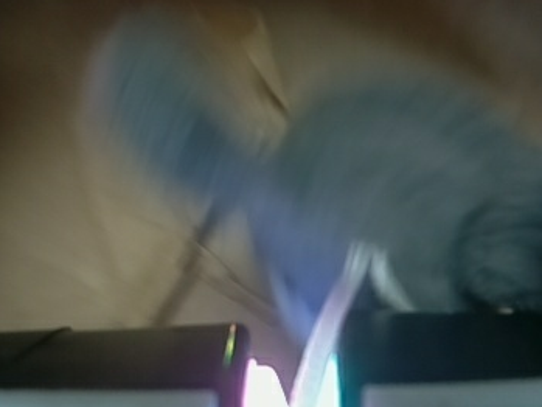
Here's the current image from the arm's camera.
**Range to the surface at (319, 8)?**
I'd say 5.1 in.

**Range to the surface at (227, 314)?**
I'd say 4.9 in.

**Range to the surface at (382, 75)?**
I'd say 5.1 in.

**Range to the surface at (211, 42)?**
I'd say 5.1 in.

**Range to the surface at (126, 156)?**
I'd say 5.1 in.

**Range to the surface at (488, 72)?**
I'd say 5.0 in.

